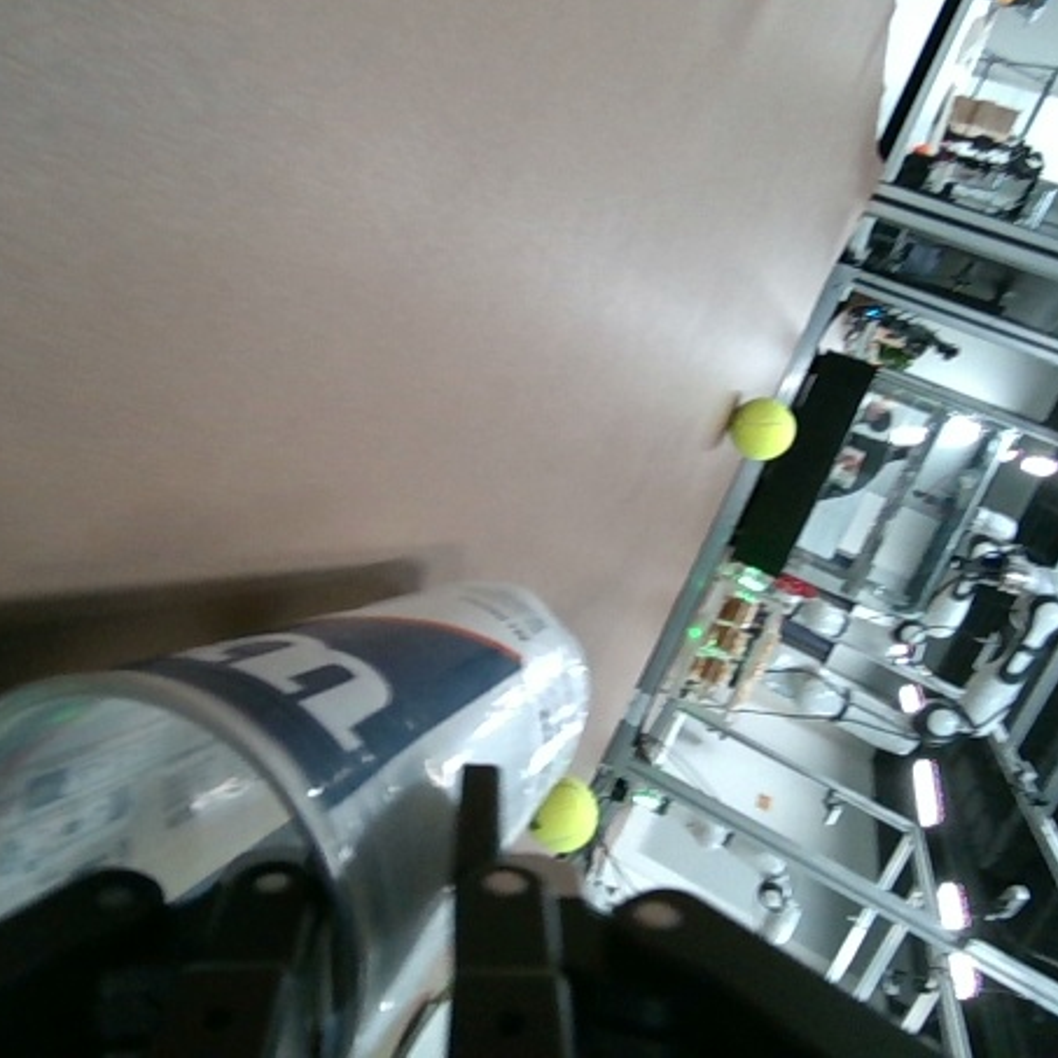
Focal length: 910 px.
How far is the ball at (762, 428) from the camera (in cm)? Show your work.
Actual size ≈ 6.6 cm
Edges: (762, 398), (762, 458)
Size in pixels = 458 - 398 = 60 px
Depth = focal length × actual size / size in pixels = 910 × 6.6 / 60 = 100.1 cm
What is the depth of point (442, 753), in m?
0.15
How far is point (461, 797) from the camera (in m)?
0.14
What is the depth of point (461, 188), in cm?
22.0
